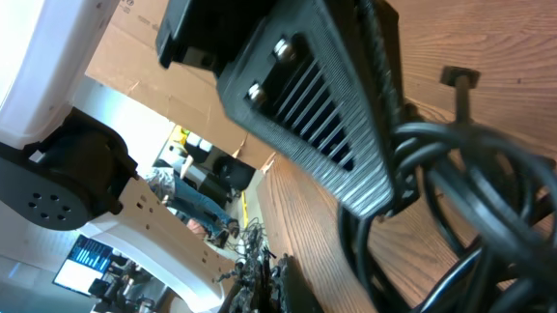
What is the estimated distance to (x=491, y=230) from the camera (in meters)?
0.07

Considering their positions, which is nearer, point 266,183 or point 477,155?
point 477,155

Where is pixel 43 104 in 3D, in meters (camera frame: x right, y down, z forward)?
(-0.171, -0.038, 0.227)

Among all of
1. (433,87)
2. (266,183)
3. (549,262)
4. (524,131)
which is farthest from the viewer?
(266,183)

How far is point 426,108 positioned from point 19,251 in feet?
16.05

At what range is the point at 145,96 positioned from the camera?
858 millimetres

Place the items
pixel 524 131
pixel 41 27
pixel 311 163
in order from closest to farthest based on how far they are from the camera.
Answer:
pixel 311 163, pixel 41 27, pixel 524 131

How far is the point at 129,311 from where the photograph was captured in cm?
159.7

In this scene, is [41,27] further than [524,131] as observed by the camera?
No

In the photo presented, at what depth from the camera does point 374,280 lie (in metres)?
0.11

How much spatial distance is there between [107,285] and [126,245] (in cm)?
156.9

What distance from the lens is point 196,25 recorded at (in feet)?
0.39

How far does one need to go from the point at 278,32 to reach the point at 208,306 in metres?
0.37

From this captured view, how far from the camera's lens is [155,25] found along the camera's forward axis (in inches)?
31.51

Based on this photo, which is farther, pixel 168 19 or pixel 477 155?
pixel 168 19

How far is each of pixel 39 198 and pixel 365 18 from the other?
28.4 cm

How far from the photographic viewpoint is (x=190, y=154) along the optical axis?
149.1 cm

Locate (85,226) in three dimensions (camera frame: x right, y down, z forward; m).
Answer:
(-0.179, 0.065, 0.288)

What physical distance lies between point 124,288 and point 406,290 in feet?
5.50

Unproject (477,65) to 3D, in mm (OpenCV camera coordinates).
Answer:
(283, -130, 443)

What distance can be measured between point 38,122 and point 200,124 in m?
0.68

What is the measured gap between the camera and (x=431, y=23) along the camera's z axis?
0.59 meters

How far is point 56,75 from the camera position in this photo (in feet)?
0.71
